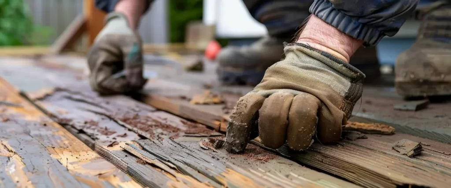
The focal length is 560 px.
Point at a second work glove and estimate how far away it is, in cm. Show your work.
Location: (297, 101)
Opposite edges: (227, 138), (359, 71)
Size in the image = √((359 − 227)² + (138 − 71)²) = 148 px
Actual size ≈ 17.4 cm
Depth = focal length × actual size ÷ size in the image = 560 × 17.4 ÷ 148 = 65.8 cm
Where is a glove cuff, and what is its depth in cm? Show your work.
Location: (339, 69)
Opposite edges: (284, 42), (359, 97)
Size in the image = √((359 − 284)² + (97 − 42)²) = 93 px
Actual size ≈ 11.2 cm
Depth = focal length × actual size ÷ size in the image = 560 × 11.2 ÷ 93 = 67.4 cm
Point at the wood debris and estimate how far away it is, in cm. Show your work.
Location: (369, 128)
Opposite edges: (344, 126), (394, 130)
Size in the image = √((394 − 344)² + (130 − 126)²) = 50 px
Actual size ≈ 6.7 cm
Depth = focal length × actual size ÷ size in the image = 560 × 6.7 ÷ 50 = 75.0 cm
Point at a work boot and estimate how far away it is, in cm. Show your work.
Location: (249, 61)
Opposite edges: (219, 75), (290, 39)
Size in the image = √((290 − 219)² + (75 − 39)²) = 80 px
Actual size ≈ 16.7 cm
Depth = focal length × actual size ÷ size in the image = 560 × 16.7 ÷ 80 = 116.9 cm
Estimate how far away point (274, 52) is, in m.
1.12
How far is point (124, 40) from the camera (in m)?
1.01
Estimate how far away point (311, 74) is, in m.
0.67
